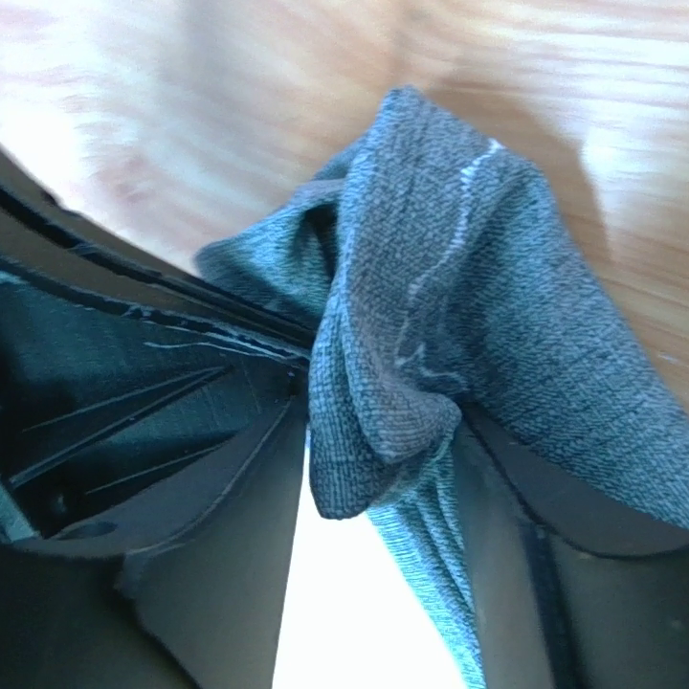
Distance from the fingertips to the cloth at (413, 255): 44 millimeters.
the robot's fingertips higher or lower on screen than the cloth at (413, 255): Lower.
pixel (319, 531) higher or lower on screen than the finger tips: Lower.
